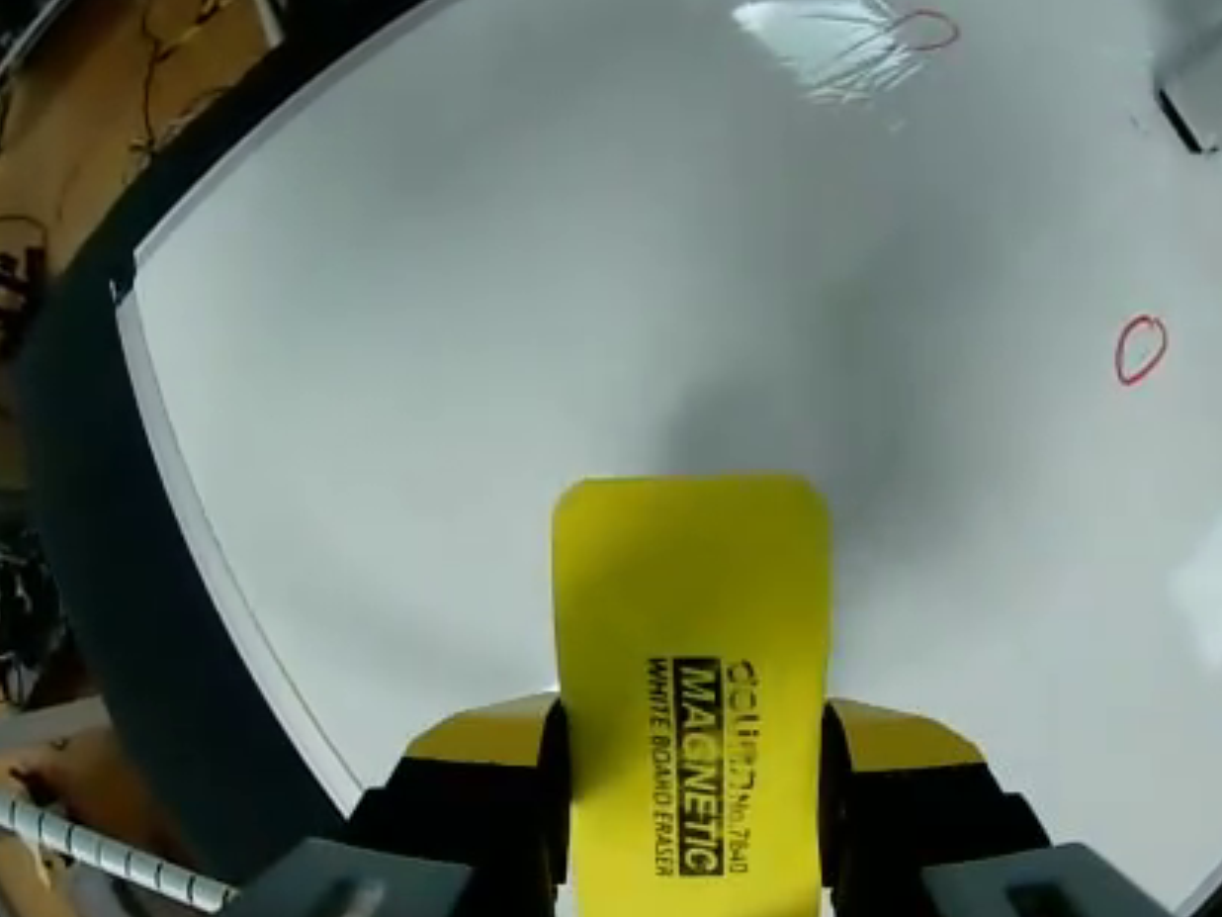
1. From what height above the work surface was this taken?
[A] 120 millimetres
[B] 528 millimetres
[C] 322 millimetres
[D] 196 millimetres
D
